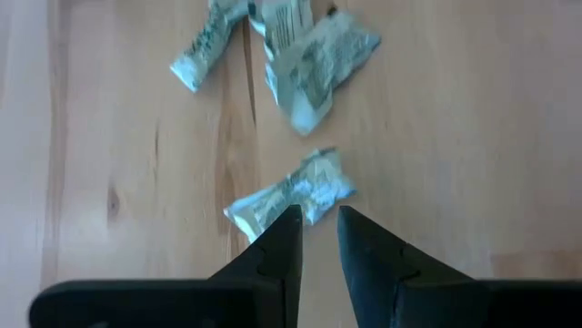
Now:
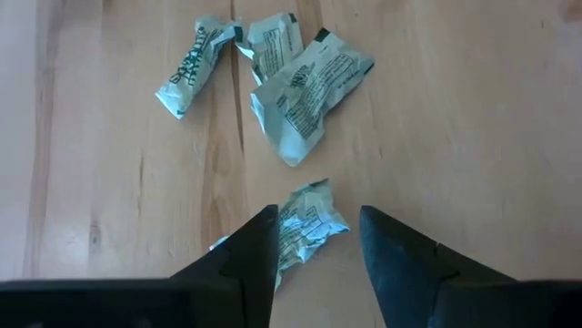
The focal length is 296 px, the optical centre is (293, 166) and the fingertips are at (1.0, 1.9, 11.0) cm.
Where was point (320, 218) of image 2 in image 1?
[329, 182]
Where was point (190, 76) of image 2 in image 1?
[205, 50]
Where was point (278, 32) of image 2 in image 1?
[290, 8]
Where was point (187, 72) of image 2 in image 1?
[202, 47]
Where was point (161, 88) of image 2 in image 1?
[176, 62]
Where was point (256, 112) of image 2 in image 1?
[271, 85]
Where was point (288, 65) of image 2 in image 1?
[299, 40]
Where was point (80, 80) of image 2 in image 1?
[94, 54]
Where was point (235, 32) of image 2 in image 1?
[248, 9]
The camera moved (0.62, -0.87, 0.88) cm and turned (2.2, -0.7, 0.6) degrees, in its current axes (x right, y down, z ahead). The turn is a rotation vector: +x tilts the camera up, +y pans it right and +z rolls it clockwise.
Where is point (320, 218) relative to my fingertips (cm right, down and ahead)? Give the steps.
Match in image 1: (329, 182)
Lens distortion: small
With the camera's turn undone = (329, 182) rotated by (-2.2, 0.7, -0.6) degrees = (333, 193)
Disparity in y = 193 − 218 = -25 px
Pixels from centre = 193 − 166 = 27 px
Depth = (focal length × move down − pixels from centre × move ahead) ÷ disparity = (296 × (-0.87) − 27 × 0.88) ÷ (-25) = (-257.52 − 23.76) ÷ (-25) = -281.28 ÷ (-25) = 11.3 cm
Right of the camera = (x − centre x) × depth ÷ focal length = (320 − 293) × 11.3 ÷ 296 = 1.0 cm
Down from the camera = (y − centre y) × depth ÷ focal length = (218 − 166) × 11.3 ÷ 296 = 2.0 cm
Offset = (right, down, depth) − fingertips = (1.0, 2.0, 11.3) − (1.0, 1.9, 11.0) = (0.0, 0.1, 0.3) cm
Between the fingers? yes
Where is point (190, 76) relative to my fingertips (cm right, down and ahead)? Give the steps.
Match in image 1: (205, 50)
Lens distortion: small
With the camera's turn undone = (205, 50) rotated by (-2.2, 0.7, -0.6) degrees = (209, 64)
Disparity in x = 209 − 190 = 19 px
Pixels from centre = 209 − 293 = -84 px
Depth = (focal length × move right − pixels from centre × move ahead) ÷ disparity = (296 × 0.62 − (-84) × 0.88) ÷ 19 = (183.52 − (-73.92)) ÷ 19 = 257.44 ÷ 19 = 13.5 cm
Right of the camera = (x − centre x) × depth ÷ focal length = (190 − 293) × 13.5 ÷ 296 = -4.7 cm
Down from the camera = (y − centre y) × depth ÷ focal length = (76 − 166) × 13.5 ÷ 296 = -4.1 cm
Offset = (right, down, depth) − fingertips = (-4.7, -4.1, 13.5) − (1.0, 1.9, 11.0) = (-5.7, -6.0, 2.5) cm
Between the fingers? no
